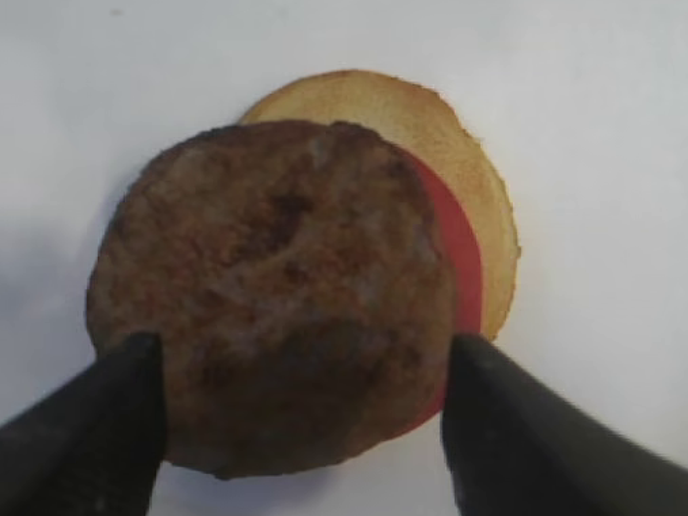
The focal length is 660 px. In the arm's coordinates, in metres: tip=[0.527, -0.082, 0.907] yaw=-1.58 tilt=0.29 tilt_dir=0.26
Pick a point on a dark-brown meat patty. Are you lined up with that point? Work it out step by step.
Dark-brown meat patty: at (272, 295)
Where the gripper would land: (316, 338)
Offset right in the picture ≈ -0.011 m
Offset up in the picture ≈ 0.010 m
Picture right, in the arm's axes = (cos(yaw), sin(yaw)) = (cos(-1.58), sin(-1.58)) = (-0.009, -1.000)
Picture up, in the arm's axes = (-sin(yaw), cos(yaw)) = (1.000, -0.009)
Move = offset right × picture right + offset up × picture up = -0.011 × (-0.009, -1.000) + 0.010 × (1.000, -0.009) = (0.010, 0.011) m
Goal = tip + move = (0.527, -0.082) + (0.010, 0.011) = (0.537, -0.071) m
Distance to move = √(0.010² + 0.011²) = 0.015 m
Lined up (within 0.02 m)? 0.015 < 0.02, so yes
